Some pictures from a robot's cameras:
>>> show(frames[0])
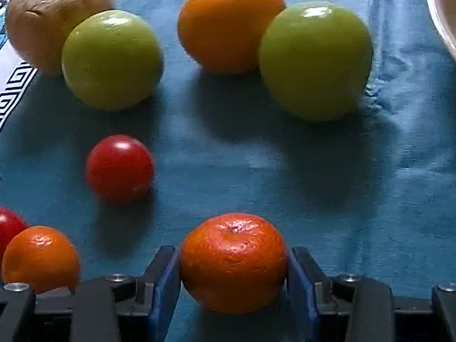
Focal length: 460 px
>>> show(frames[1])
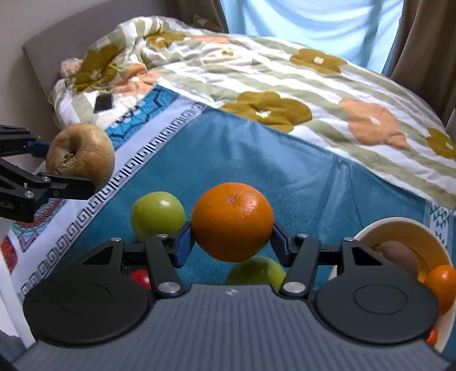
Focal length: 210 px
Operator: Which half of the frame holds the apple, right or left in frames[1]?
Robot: left
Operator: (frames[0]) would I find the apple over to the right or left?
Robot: right
